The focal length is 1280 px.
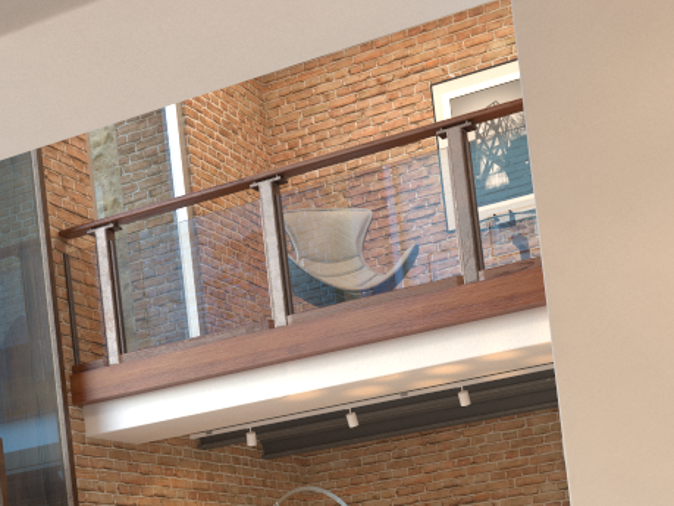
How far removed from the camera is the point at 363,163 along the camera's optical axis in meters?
10.8

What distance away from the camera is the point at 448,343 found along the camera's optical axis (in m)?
7.00

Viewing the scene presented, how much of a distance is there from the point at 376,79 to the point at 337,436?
2.98 meters

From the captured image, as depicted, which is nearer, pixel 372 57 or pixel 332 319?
pixel 332 319

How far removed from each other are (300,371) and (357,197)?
101 cm

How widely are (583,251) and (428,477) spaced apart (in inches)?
294

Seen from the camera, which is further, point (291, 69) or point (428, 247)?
point (291, 69)

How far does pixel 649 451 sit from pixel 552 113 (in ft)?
2.40

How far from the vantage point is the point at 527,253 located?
22.6 feet

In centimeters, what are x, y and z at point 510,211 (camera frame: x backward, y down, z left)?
(-698, -21, -91)

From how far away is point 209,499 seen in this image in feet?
29.6

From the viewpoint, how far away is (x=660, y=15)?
8.98 ft

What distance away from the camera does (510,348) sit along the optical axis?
6.84 meters

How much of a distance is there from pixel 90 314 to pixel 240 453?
6.56 ft

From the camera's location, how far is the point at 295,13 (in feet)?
10.3

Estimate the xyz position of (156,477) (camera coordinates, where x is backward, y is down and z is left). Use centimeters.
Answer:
(-850, 146, 121)

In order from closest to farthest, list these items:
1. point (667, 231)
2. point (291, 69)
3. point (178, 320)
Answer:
point (667, 231)
point (178, 320)
point (291, 69)

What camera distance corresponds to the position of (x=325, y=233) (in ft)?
24.5

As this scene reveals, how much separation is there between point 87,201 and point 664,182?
21.0ft

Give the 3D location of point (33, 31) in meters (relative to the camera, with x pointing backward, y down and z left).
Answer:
(-3.10, -0.47, 0.67)

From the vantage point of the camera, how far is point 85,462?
787 centimetres

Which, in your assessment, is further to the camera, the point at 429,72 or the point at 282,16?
the point at 429,72

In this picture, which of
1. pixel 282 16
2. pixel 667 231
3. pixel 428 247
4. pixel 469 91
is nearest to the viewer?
pixel 667 231
